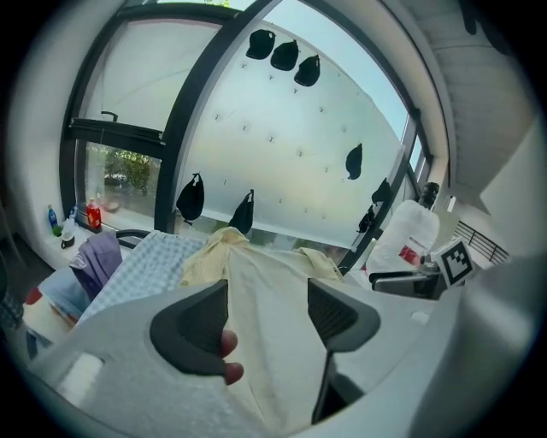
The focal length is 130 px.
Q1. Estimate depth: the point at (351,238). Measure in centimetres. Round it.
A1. The point at (351,238) sits about 116 centimetres away.

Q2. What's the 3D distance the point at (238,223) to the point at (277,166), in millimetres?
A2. Roughly 403 millimetres in a straight line.

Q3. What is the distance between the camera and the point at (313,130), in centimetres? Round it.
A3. Somewhere near 66 centimetres.

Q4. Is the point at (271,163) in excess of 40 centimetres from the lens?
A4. Yes.

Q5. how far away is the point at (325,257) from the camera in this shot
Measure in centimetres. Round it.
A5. The point at (325,257) sits about 43 centimetres away.

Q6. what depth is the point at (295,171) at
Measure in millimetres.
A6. Maybe 744 millimetres.

